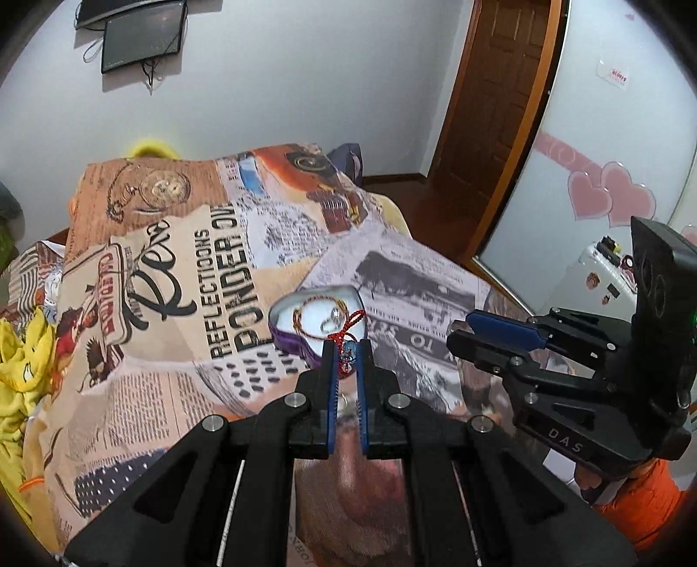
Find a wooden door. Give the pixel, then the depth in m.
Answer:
(492, 109), 1.405 m

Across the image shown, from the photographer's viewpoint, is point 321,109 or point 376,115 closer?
point 321,109

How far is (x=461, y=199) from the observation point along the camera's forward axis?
1.929m

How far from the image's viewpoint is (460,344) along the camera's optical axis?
0.498ft

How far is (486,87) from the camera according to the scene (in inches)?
53.53

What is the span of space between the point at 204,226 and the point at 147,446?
1.046ft

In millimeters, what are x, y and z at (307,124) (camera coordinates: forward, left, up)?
(1378, 249, 926)

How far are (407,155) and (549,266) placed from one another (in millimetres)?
1477

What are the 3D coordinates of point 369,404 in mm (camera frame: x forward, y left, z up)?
(78, -6, -39)

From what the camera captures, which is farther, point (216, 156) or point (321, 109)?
point (321, 109)

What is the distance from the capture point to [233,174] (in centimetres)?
66.8

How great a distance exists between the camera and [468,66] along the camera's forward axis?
138.2cm

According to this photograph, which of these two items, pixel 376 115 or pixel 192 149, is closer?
pixel 192 149

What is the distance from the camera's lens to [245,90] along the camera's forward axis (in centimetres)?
103.7

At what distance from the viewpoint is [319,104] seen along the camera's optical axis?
1323 millimetres

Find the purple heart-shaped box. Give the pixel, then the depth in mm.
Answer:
[296, 343], 245 mm

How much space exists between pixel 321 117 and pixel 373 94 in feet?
1.317

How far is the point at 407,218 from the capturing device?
1.754 metres

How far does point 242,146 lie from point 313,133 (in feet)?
1.462
